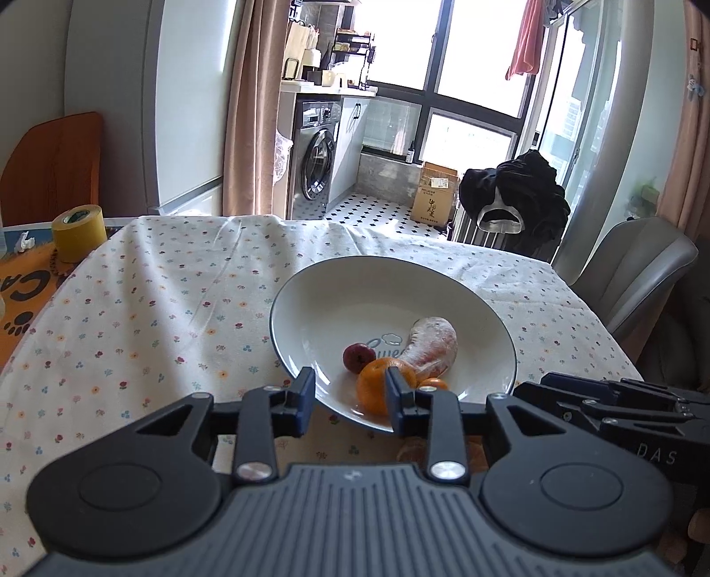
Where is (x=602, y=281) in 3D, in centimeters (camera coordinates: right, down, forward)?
(95.3, -5.5, 98.4)

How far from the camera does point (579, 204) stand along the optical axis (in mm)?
1065

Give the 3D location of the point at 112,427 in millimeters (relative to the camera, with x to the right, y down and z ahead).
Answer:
(-168, 93, 175)

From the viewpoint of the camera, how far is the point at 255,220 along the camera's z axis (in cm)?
46.2

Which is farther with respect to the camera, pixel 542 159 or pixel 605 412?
pixel 542 159

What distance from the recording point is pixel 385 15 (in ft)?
6.551

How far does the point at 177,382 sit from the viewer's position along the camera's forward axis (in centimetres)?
20.9

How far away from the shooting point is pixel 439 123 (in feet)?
7.927

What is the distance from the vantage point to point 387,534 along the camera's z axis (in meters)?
0.043

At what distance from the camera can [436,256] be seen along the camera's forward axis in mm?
462

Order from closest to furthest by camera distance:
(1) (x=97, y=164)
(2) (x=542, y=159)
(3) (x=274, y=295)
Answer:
(3) (x=274, y=295) < (1) (x=97, y=164) < (2) (x=542, y=159)

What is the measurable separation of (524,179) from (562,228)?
0.259 m

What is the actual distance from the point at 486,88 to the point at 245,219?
8.430ft

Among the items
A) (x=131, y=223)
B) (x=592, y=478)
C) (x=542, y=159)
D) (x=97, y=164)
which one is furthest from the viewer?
(x=542, y=159)

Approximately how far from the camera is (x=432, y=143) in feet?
8.284

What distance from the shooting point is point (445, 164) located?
8.496ft

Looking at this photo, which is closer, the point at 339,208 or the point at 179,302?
the point at 179,302

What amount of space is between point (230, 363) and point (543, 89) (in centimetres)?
257.5

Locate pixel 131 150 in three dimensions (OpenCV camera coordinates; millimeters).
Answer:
(-617, -408, 709)

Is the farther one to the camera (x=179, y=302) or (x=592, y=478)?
(x=179, y=302)

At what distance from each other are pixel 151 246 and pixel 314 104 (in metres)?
1.469

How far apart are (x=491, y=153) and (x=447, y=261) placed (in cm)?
250.9

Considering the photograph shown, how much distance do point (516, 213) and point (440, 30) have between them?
1.986m
